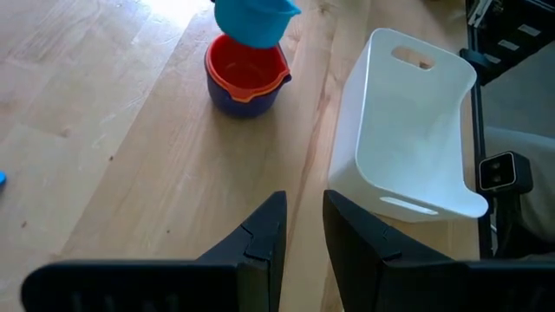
(1) Give me the range from the camera to pixel (112,227).
Solution: ~251 mm.
(2) How far is it from pixel (323,42) over to pixel (383,50)?
Solution: ~100 mm.
(3) What's the distance from my viewpoint to pixel (383,50)?
Solution: ~331 mm.
(4) Next: pixel (323,42) or pixel (270,120), which is closer to the camera?
Solution: Pixel (270,120).
(5) Please determine how far apart pixel (112,227) and pixel (271,178) are.
Solution: ~157 mm.
